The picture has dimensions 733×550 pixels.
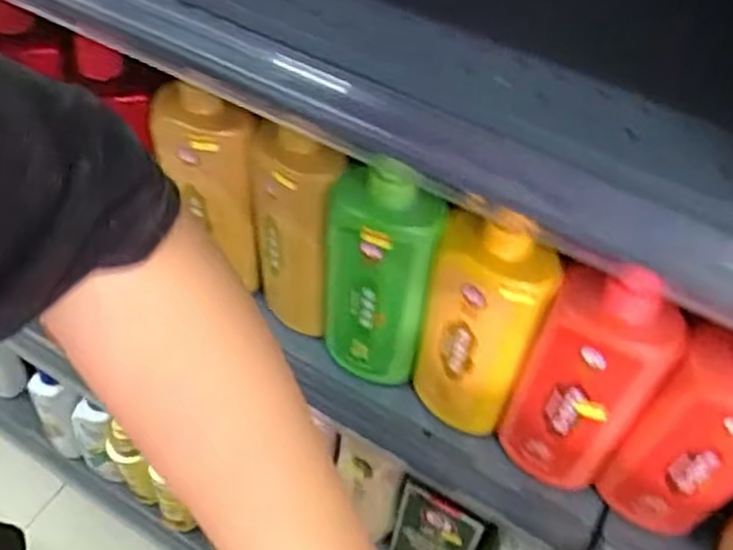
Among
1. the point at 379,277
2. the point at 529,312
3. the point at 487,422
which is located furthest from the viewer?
the point at 487,422

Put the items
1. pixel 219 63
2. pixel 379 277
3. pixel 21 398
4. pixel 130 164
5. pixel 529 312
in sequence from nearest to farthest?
1. pixel 130 164
2. pixel 219 63
3. pixel 529 312
4. pixel 379 277
5. pixel 21 398

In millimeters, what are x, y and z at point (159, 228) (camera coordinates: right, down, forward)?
(-80, -18, 292)

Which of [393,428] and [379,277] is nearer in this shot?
[379,277]

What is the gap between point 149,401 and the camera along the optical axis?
0.31 m

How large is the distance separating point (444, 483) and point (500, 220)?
28.3cm

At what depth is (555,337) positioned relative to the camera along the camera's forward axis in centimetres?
51.9

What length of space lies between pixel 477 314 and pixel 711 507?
0.729 feet

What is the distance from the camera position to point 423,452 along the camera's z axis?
67.5cm

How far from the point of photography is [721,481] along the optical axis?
53.0cm

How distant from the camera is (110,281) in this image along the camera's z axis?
29.1cm

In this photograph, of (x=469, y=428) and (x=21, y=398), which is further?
(x=21, y=398)

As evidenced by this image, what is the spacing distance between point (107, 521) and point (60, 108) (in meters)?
1.14

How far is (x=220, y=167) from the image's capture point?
2.007ft

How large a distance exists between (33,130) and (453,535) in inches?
25.48

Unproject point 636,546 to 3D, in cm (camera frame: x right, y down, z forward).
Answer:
(21.7, 21.8, 61.0)

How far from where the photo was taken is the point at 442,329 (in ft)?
1.94

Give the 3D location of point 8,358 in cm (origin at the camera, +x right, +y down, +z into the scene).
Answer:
(-63.7, 14.8, 134.4)

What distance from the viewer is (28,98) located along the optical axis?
0.27 meters

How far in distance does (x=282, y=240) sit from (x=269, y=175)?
6.7 cm

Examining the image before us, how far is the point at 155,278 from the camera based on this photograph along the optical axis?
293 mm

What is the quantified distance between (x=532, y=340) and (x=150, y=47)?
0.33m
